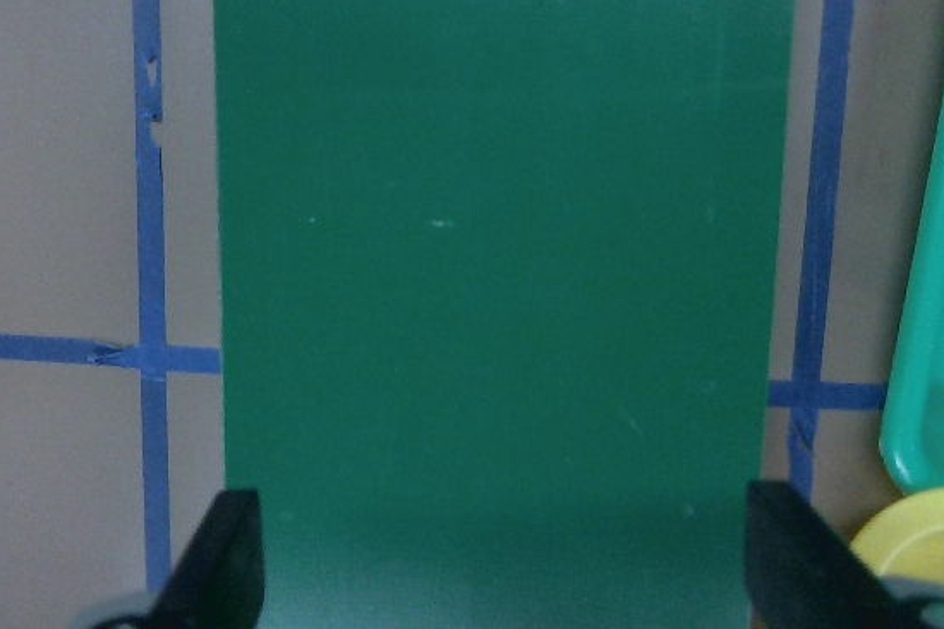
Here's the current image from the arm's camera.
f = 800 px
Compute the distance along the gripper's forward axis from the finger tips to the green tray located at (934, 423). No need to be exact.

Approximately 11 centimeters.

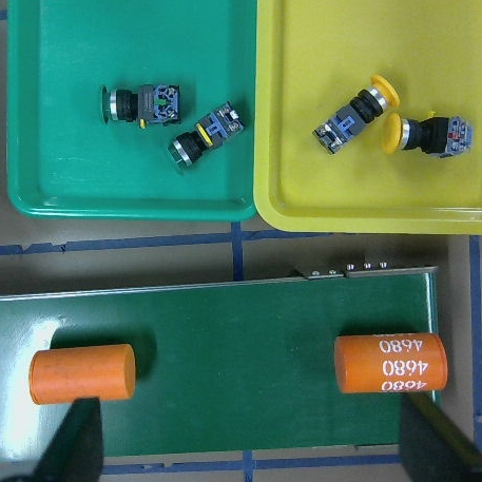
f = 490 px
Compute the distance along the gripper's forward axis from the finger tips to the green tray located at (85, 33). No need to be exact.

Approximately 36 centimeters.

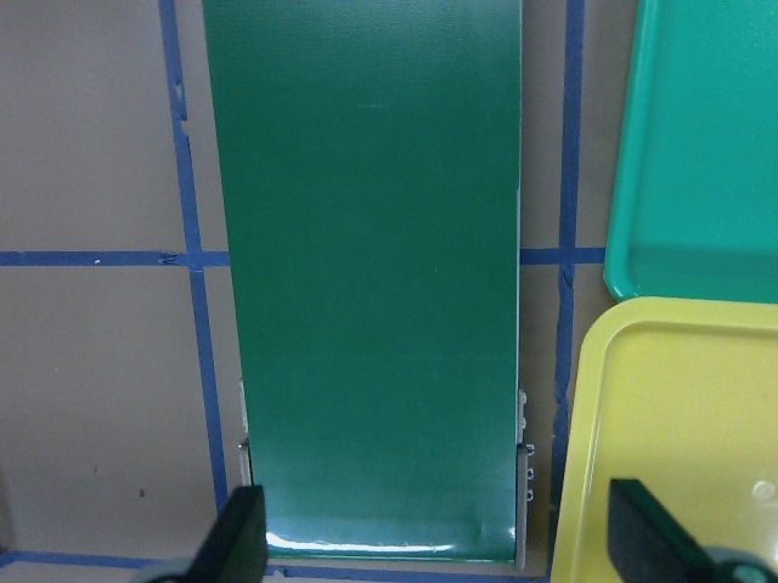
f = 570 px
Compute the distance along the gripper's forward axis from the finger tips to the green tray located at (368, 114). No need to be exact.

Approximately 13 centimeters.

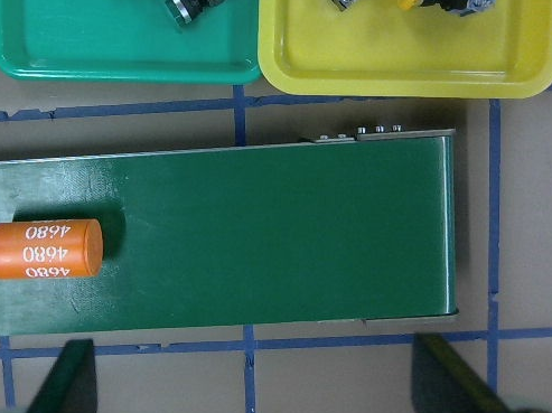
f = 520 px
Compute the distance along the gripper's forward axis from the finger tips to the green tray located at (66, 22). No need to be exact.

Approximately 34 centimeters.

